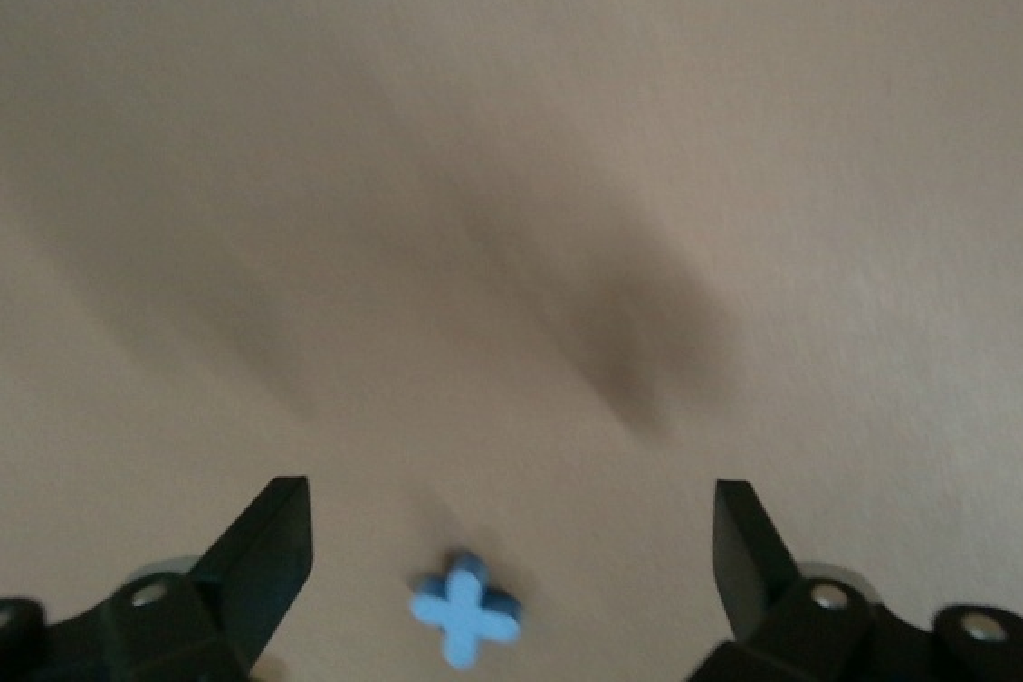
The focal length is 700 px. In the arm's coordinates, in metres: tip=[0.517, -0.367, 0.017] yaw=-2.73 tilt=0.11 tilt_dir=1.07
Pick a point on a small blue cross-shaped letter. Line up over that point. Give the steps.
Small blue cross-shaped letter: pixel (475, 614)
Spot straight below the gripper: (526, 471)
Gap right in the picture ≈ -0.014 m
Gap up in the picture ≈ -0.039 m
Picture right, in the arm's axes = (cos(yaw), sin(yaw)) = (cos(-2.73), sin(-2.73)) = (-0.916, -0.400)
Picture up, in the arm's axes = (-sin(yaw), cos(yaw)) = (0.400, -0.916)
Move = gap right × picture right + gap up × picture up = -0.014 × (-0.916, -0.400) + (-0.039) × (0.400, -0.916) = (-0.003, 0.041) m
Target = tip + move = (0.517, -0.367) + (-0.003, 0.041) = (0.514, -0.326) m
Distance to move = √((-0.003)² + 0.041²) = 0.041 m
Already lined up (within 0.02 m)? 0.041 ≥ 0.02, so no
